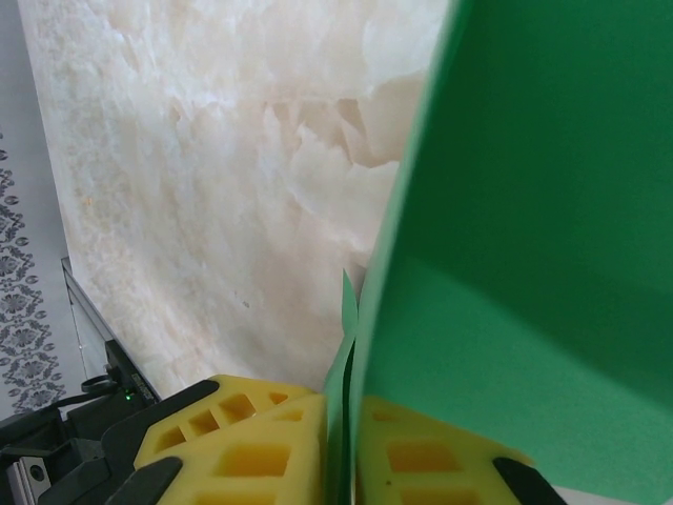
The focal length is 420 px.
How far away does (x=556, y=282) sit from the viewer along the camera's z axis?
0.314 ft

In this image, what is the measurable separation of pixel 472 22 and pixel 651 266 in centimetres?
6.4

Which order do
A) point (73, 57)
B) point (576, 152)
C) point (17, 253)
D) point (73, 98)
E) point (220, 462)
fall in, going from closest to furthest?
1. point (220, 462)
2. point (576, 152)
3. point (73, 57)
4. point (73, 98)
5. point (17, 253)

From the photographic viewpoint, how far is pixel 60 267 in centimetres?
58.4

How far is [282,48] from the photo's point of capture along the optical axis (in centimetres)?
14.8

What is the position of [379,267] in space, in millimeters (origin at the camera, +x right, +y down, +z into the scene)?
(13, 3, 131)

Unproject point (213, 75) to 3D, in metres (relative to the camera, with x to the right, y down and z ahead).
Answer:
(-0.055, -0.081, 0.184)

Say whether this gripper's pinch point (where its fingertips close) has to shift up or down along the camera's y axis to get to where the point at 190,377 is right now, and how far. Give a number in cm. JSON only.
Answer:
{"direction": "down", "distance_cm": 5.2}

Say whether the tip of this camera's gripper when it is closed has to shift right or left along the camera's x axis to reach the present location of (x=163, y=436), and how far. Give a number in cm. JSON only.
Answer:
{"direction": "left", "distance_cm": 5.8}

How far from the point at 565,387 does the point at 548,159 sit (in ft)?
0.183

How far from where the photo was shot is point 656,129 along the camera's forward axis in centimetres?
7.6

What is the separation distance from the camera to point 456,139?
99 millimetres

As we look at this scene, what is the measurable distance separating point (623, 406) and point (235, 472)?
3.39 inches

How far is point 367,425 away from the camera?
0.241 ft

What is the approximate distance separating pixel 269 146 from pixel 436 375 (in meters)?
0.107

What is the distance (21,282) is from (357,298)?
23.94 inches

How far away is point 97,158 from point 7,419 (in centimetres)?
21.9

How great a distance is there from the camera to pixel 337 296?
0.158 meters

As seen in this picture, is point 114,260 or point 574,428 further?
point 114,260

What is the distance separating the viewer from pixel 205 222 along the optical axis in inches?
8.83

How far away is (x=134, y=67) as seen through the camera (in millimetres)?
245

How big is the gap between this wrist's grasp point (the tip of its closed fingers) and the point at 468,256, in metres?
0.050

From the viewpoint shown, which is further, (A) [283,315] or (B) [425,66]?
(A) [283,315]

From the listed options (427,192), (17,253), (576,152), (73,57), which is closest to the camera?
(576,152)

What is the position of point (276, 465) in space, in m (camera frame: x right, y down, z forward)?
(-0.010, 0.036, 0.070)

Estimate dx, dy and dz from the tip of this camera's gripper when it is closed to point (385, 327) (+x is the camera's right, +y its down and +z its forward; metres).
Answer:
(0.014, -0.013, 0.035)

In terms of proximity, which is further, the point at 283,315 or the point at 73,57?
the point at 73,57
